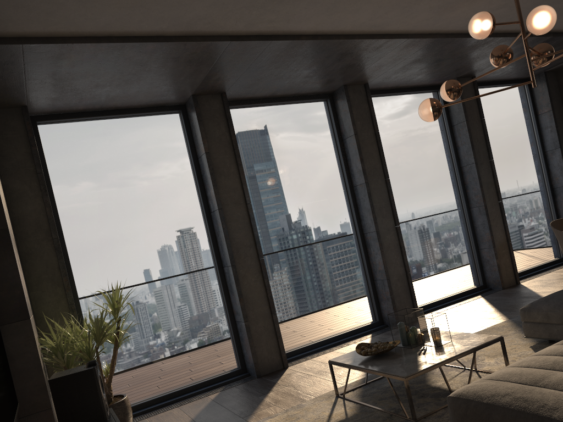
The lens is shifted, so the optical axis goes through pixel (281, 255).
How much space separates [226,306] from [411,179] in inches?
123

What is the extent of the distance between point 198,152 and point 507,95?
5.21 m

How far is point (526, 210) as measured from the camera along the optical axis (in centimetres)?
755

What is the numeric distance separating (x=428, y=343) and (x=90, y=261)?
3.20 m

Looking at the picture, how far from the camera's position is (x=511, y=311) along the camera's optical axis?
5.43 m

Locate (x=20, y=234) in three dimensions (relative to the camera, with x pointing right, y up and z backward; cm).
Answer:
(-227, 18, -423)

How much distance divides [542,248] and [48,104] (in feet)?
23.4

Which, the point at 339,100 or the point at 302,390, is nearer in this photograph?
the point at 302,390

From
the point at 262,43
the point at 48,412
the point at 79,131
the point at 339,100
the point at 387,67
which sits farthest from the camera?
the point at 339,100

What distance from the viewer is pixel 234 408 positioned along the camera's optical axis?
424cm

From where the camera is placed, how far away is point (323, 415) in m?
3.55

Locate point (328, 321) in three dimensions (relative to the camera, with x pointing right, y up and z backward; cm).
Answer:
(56, -79, -583)

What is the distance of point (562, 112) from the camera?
25.3 feet

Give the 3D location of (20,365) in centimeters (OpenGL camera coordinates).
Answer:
(-167, -70, -311)

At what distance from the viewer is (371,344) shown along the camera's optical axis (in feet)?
12.8

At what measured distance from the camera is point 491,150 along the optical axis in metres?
6.87

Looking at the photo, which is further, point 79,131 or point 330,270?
point 330,270

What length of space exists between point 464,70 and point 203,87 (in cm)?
365

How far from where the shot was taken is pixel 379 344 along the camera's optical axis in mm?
3823

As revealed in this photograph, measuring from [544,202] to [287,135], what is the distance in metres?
4.60

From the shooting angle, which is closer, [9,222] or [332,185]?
[9,222]

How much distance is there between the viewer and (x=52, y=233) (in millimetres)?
4311

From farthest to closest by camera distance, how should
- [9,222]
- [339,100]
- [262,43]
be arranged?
1. [339,100]
2. [262,43]
3. [9,222]
